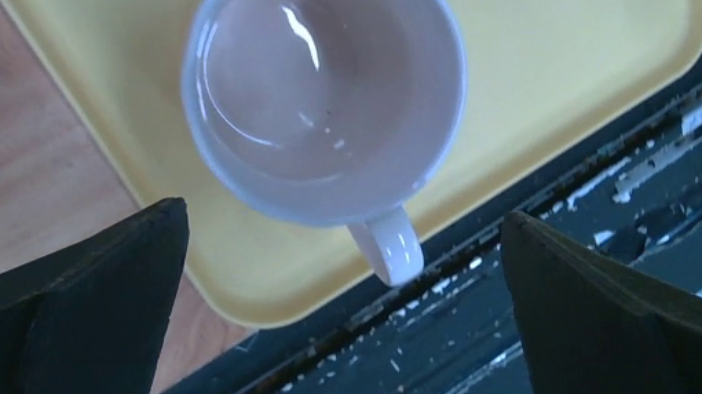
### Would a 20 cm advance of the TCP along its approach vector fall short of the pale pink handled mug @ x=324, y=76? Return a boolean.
False

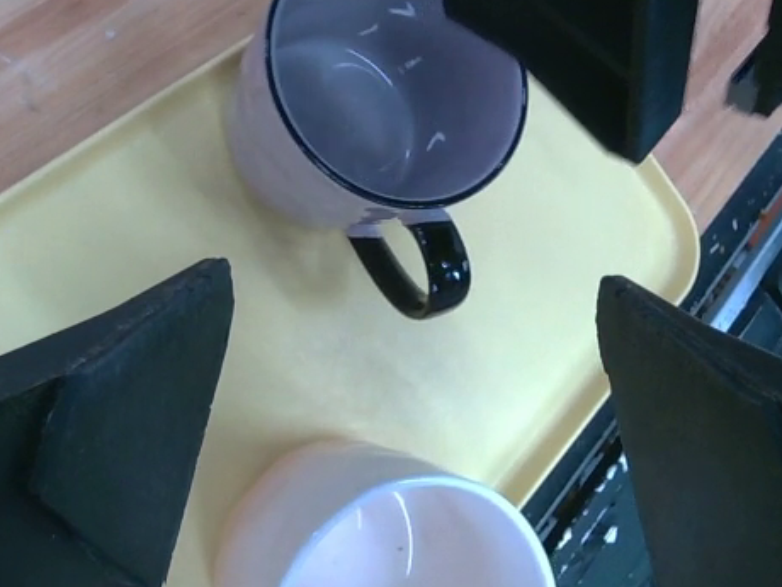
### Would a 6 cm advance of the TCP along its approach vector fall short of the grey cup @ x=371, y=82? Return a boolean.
True

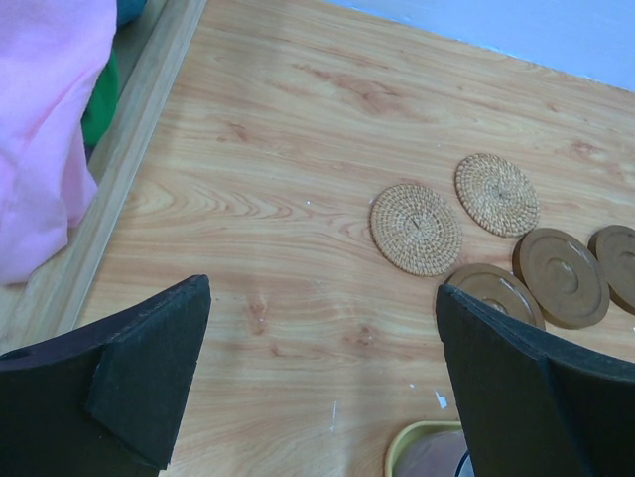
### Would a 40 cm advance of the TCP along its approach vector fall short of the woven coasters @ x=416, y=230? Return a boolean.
False

